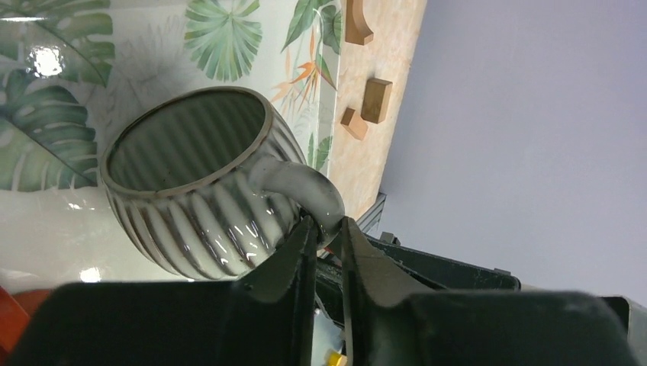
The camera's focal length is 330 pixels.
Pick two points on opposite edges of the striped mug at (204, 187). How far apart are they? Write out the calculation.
Physical size ≈ 8.7 cm
Edge pixels: (117, 217), (302, 154)
Apparent size = √((302 - 117)² + (217 - 154)²) = 195 px
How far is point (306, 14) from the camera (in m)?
0.294
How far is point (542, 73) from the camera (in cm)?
58.8
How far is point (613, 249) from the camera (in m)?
0.624
